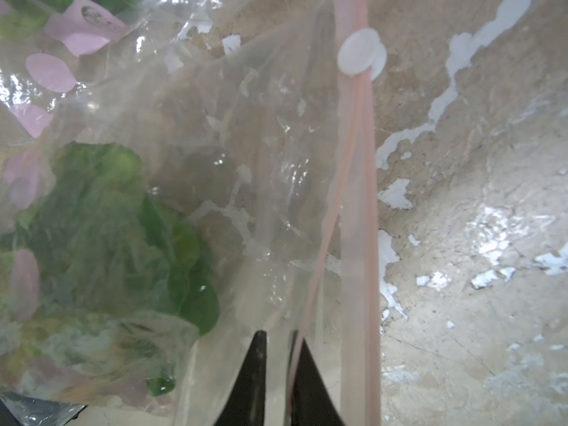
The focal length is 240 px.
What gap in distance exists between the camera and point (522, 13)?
0.098 metres

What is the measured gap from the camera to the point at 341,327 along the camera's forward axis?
152mm

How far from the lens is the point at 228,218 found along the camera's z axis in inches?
6.63

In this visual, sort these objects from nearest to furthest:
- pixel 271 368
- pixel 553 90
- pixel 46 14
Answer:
1. pixel 553 90
2. pixel 46 14
3. pixel 271 368

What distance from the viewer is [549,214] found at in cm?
10.6

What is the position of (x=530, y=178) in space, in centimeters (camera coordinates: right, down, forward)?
(10.8, -1.4, 10.6)

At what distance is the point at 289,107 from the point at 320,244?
0.258 feet

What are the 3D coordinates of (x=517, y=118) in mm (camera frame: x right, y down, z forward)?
(100, -38, 104)

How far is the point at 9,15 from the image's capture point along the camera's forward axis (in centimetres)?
12.1

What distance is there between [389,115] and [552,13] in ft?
0.212

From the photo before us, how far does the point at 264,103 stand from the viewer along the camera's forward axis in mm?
143

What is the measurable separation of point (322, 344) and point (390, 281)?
61mm

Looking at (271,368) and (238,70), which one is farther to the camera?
(271,368)

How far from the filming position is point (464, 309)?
125 millimetres

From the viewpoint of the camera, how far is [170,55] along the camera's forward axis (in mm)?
157

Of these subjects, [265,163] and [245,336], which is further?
[245,336]

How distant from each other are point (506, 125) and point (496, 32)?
3.7cm

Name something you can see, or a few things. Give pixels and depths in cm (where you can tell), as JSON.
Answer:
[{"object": "white slider", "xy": [362, 52]}, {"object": "zip-top bag", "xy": [241, 154], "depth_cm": 15.5}]
